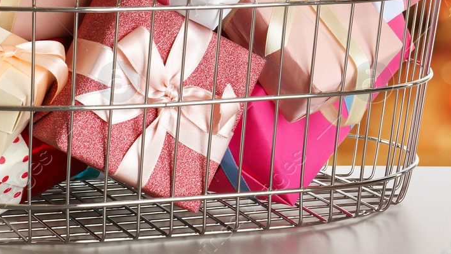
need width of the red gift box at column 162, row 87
5.1 inches
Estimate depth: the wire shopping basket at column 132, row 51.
33.2 inches
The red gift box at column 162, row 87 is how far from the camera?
33.7 inches
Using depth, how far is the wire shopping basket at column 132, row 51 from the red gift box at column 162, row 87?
1.2 inches
